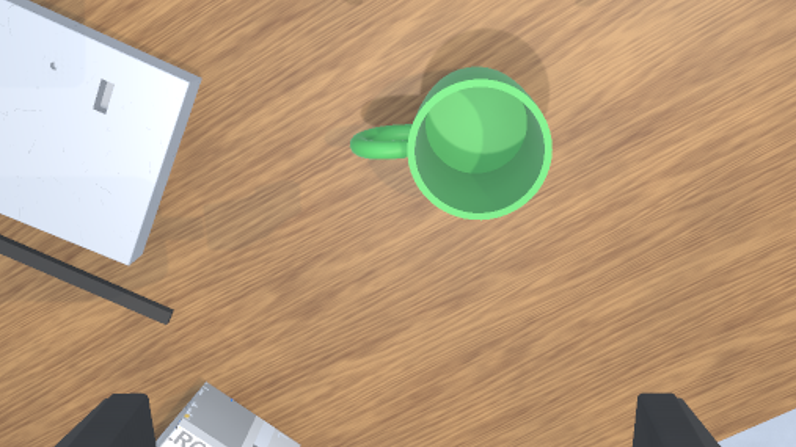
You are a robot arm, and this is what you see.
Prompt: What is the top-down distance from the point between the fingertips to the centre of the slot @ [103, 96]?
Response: 8 inches

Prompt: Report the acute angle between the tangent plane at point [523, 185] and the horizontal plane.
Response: 88°

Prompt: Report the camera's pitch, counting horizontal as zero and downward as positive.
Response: 69°

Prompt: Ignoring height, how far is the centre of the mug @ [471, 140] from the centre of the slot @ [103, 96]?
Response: 9 inches

